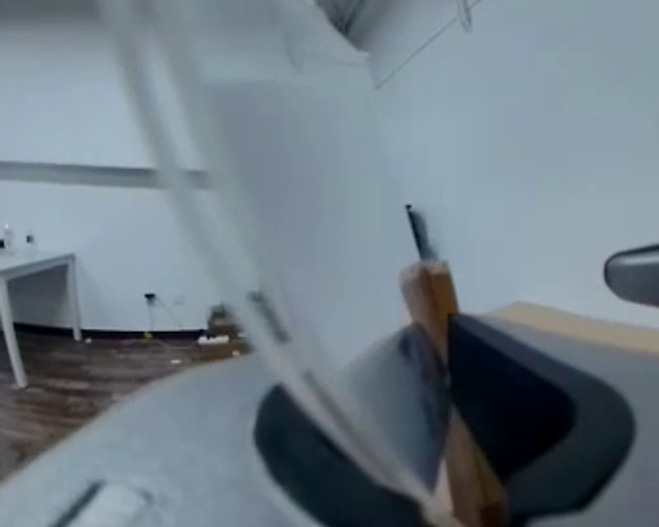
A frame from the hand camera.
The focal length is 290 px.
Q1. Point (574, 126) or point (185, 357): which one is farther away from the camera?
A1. point (185, 357)

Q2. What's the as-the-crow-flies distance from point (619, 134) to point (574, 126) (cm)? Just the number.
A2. 15.6

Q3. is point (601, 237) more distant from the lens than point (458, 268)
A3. no

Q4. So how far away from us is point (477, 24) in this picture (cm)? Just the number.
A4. 88.7

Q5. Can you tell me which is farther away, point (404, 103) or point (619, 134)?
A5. point (404, 103)

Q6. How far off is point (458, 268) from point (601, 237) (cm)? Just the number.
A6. 72.7

